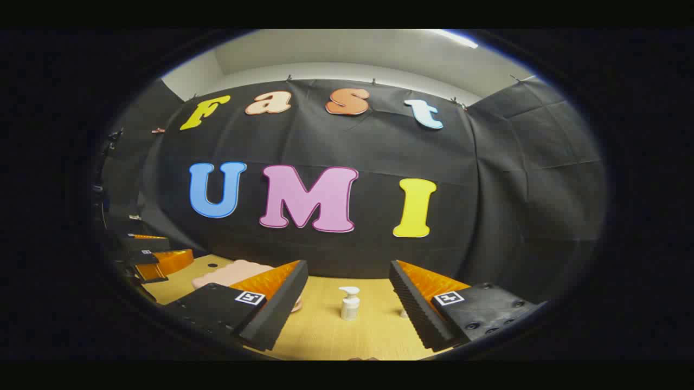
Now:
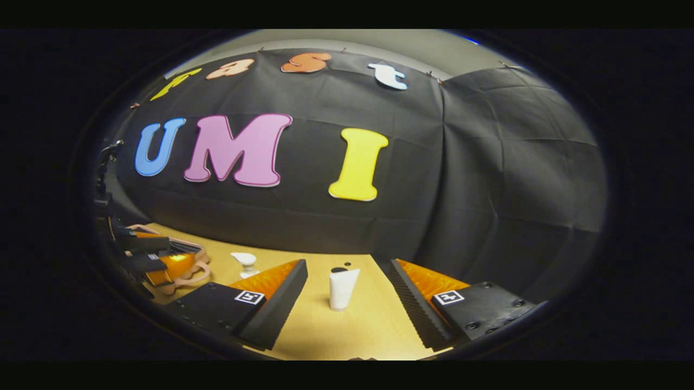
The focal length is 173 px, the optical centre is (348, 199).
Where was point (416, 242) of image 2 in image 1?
[457, 266]
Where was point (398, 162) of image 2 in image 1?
[444, 202]
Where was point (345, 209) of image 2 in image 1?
[403, 244]
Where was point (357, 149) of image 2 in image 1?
[413, 197]
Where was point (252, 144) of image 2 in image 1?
[326, 197]
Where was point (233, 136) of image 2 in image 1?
[306, 189]
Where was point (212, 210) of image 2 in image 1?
[288, 251]
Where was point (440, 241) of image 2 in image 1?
[477, 263]
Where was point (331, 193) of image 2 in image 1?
[394, 234]
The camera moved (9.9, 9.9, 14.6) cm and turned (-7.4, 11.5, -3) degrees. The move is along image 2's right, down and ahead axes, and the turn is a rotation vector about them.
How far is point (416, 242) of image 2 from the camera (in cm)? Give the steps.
Match in image 1: (457, 266)
Lens distortion: too large to triangulate
Depth by eye ≈ 72.3 cm
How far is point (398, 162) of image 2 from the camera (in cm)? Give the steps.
Match in image 1: (444, 202)
Lens distortion: too large to triangulate
Depth by eye ≈ 62.1 cm
